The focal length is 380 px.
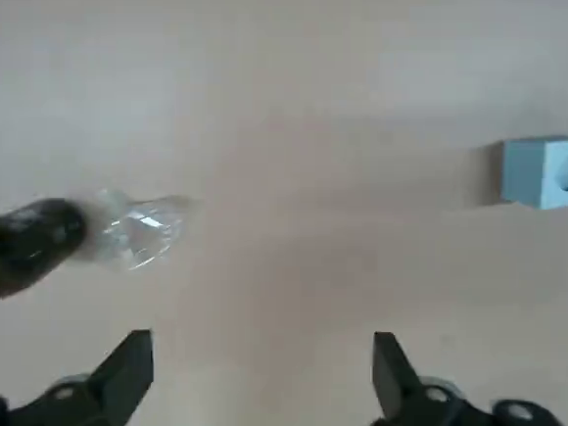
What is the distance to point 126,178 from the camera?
1.762ft

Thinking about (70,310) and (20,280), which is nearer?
(20,280)

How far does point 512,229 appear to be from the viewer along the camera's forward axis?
0.609 meters

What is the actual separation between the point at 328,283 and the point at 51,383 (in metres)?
0.469

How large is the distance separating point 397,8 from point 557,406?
0.756m

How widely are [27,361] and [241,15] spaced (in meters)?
0.608

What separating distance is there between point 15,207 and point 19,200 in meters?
0.012

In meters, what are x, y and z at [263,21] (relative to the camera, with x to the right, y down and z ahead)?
(-0.027, -0.256, 0.506)

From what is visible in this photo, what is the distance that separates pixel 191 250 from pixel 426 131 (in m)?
0.391

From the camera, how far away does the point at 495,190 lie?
0.591m

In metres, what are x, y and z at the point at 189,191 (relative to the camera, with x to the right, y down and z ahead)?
(-0.136, -0.031, 0.549)

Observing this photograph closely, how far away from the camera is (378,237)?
591 millimetres

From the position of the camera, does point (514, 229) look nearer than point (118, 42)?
No

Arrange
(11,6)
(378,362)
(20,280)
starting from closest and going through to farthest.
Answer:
(378,362)
(20,280)
(11,6)

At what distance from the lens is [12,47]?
48.7cm

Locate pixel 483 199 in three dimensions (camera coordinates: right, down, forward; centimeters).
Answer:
(31.3, -2.1, 59.3)

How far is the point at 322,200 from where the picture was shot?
0.570 meters

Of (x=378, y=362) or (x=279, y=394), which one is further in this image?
(x=279, y=394)

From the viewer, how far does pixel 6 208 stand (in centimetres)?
53.2

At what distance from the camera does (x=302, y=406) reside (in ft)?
2.133

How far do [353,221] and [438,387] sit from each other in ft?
1.607

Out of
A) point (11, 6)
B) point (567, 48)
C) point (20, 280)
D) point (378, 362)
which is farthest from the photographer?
point (567, 48)

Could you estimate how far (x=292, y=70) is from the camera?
0.523 m
